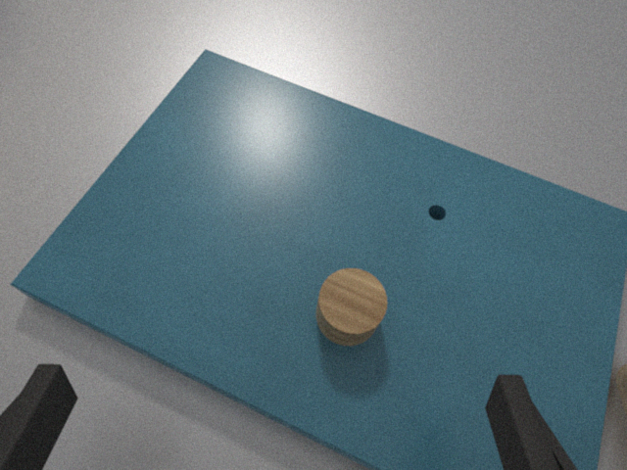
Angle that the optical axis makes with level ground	63°
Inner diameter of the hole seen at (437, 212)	0.6 cm
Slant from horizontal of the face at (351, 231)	0°
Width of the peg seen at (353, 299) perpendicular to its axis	1.9 cm
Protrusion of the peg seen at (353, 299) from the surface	1.4 cm
